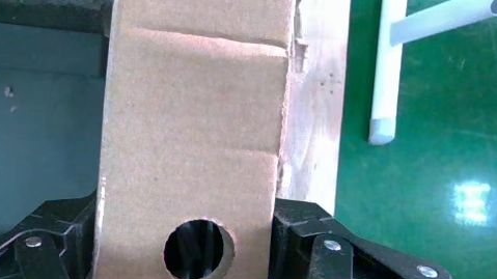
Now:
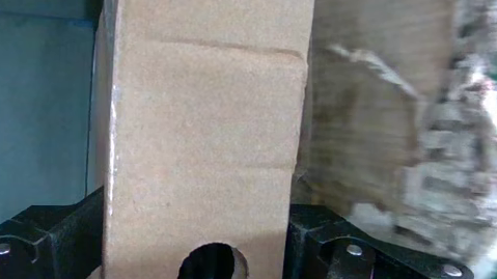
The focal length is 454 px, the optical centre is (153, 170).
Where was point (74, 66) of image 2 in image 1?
[91, 108]
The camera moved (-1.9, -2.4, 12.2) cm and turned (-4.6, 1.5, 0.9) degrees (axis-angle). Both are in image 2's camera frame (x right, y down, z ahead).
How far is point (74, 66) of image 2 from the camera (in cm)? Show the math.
Same point in image 1: (91, 108)
Lens distortion: small
Corrected for the turn = (91, 108) rotated by (4.6, -1.5, -0.9) degrees = (77, 71)
Shift in y = 71 - 66 = 5 px, too small to triangulate
Estimated depth ≈ 29.3 cm
